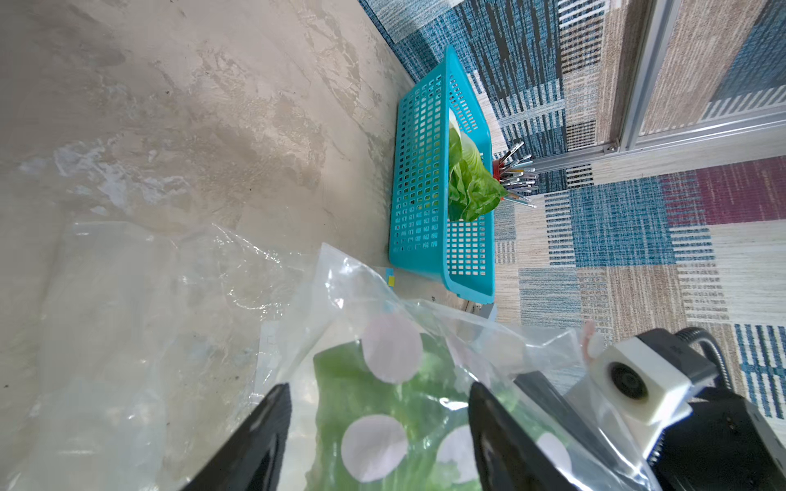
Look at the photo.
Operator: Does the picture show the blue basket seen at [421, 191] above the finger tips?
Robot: Yes.
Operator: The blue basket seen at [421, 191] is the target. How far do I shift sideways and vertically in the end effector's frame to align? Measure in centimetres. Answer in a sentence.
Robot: You'd move 5.8 cm to the right and 3.2 cm down.
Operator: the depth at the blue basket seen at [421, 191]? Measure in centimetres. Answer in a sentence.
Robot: It's about 38.7 cm away.
